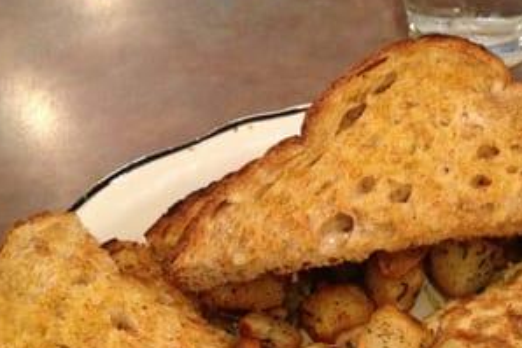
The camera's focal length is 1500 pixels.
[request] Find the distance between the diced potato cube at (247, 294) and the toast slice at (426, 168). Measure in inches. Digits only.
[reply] 2.4
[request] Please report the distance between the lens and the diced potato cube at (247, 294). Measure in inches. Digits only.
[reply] 16.5
